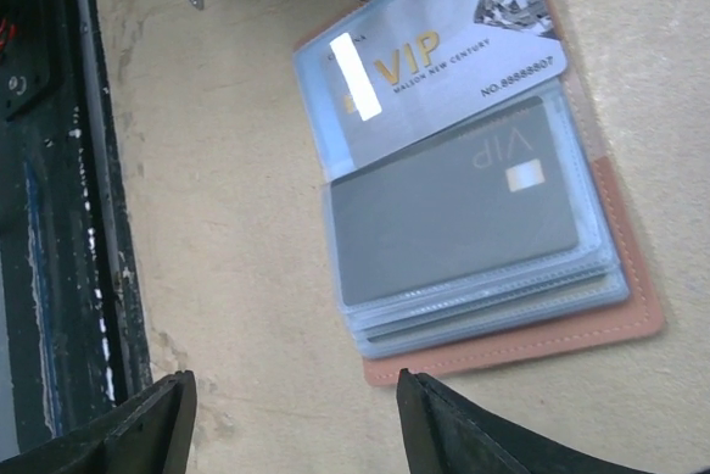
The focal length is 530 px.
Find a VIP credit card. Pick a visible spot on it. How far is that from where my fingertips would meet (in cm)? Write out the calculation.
Where the fingertips would meet: at (297, 361), depth ≈ 14.8 cm
VIP credit card: at (454, 211), depth ≈ 18.5 cm
Forward = object depth - fingertip depth = 18.5 - 14.8 = 3.7 cm
Right of the fingertips ≈ 5.4 cm
Down from the fingertips ≈ -4.6 cm
Straight-line distance = sqrt(forward^2 + right^2 + down^2) = sqrt(3.7^2 + 5.4^2 + (-4.6)^2) = 8.0 cm
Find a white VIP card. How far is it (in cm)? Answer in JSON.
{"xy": [447, 46], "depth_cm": 19.4}
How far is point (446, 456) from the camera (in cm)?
10.3
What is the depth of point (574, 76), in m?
0.18
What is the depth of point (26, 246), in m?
0.38
